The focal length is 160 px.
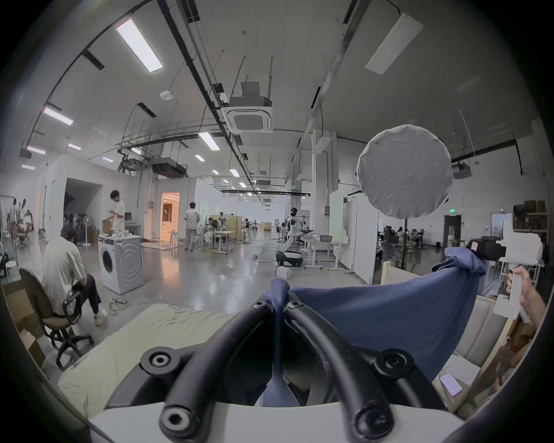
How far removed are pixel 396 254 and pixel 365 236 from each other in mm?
1828

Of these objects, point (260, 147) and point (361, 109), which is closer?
point (361, 109)

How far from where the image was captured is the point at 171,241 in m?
5.68

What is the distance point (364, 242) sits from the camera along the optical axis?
3.07m

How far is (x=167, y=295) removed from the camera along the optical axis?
6.517 feet

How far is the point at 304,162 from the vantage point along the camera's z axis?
24.802 ft

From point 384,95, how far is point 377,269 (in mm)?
5331

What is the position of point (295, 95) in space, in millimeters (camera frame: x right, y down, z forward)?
(575, -4105, 4289)

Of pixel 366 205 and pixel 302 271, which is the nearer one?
pixel 366 205

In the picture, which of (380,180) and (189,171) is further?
(189,171)

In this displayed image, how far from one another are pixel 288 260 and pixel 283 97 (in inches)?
202.03

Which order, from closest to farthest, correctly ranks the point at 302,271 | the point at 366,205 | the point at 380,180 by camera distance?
1. the point at 380,180
2. the point at 366,205
3. the point at 302,271

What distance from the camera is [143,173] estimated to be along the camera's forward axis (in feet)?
18.97

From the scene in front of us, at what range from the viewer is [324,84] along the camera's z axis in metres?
2.69

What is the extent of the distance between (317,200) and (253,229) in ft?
10.86

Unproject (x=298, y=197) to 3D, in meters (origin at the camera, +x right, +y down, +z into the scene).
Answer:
(1.043, -1.226, 8.100)

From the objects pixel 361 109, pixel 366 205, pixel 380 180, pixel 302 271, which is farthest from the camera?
pixel 361 109

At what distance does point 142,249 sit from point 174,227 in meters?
2.21

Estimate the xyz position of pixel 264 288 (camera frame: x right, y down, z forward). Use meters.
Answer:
(-0.226, 1.196, 2.784)

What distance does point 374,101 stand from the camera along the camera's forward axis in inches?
149.70

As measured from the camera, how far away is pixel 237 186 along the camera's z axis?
8042 mm

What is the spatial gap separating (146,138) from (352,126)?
943.4 centimetres

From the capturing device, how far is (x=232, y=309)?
6.351ft
